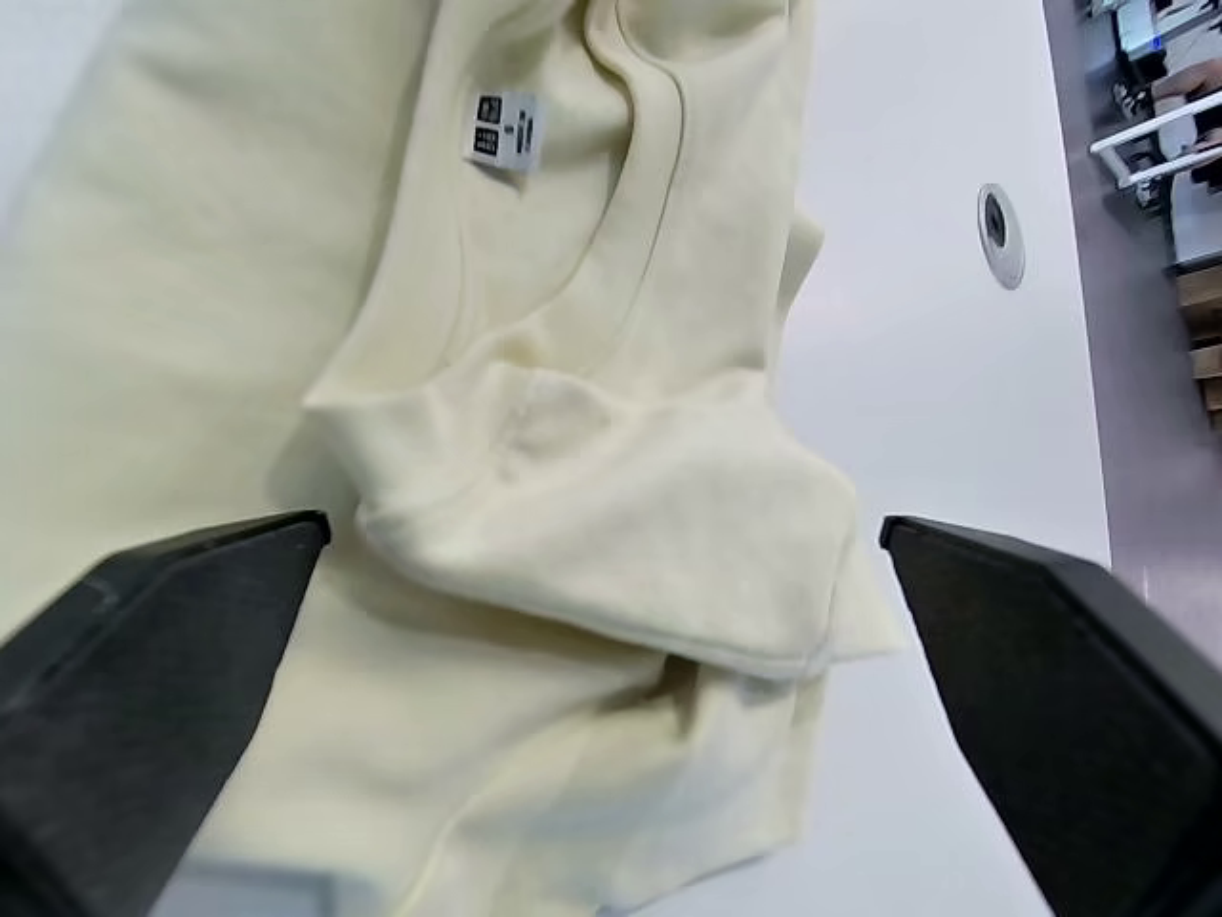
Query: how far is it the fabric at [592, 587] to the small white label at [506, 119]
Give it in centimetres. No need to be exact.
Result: 10 centimetres or so.
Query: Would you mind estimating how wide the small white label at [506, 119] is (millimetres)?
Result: Probably around 15 millimetres.
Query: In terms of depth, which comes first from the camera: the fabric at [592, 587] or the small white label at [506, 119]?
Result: The closer one is the fabric.
